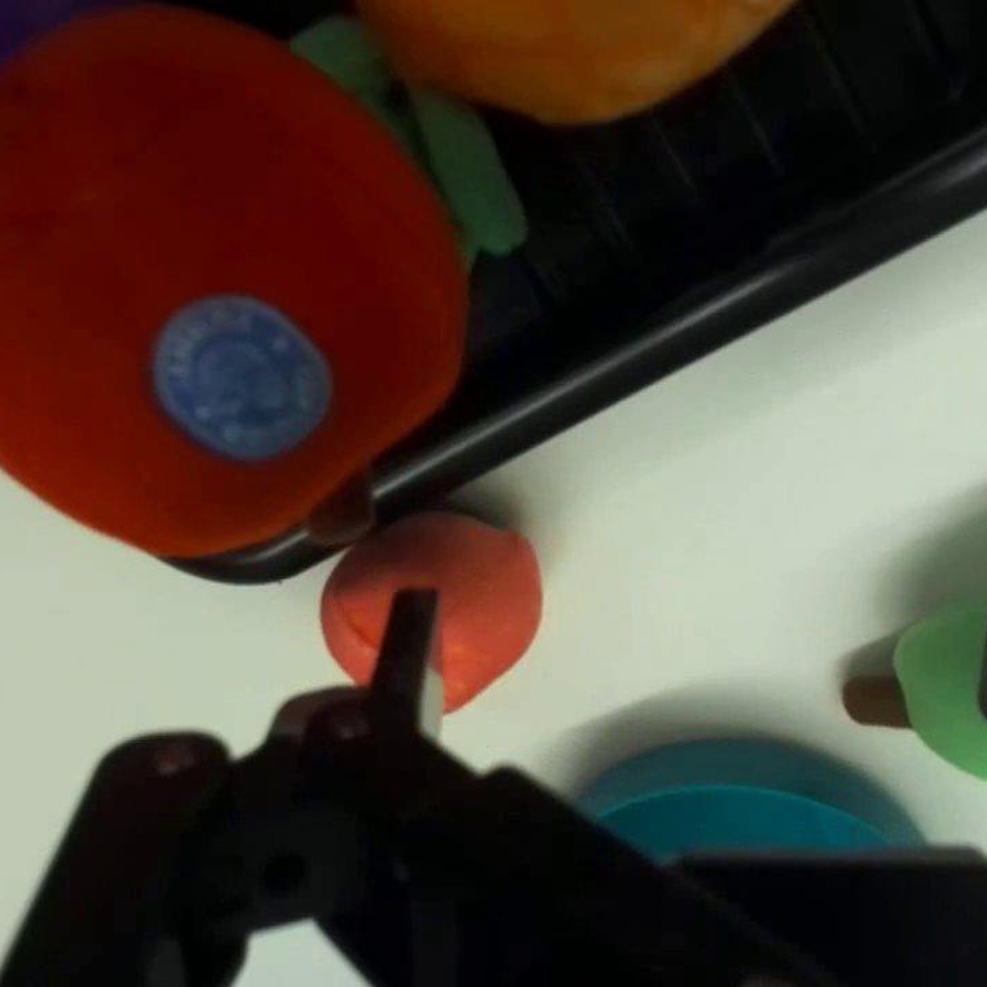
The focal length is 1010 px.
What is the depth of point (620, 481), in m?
0.249
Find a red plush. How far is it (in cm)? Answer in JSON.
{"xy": [158, 173], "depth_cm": 12.4}
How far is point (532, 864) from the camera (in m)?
0.087
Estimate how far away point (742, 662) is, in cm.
26.5
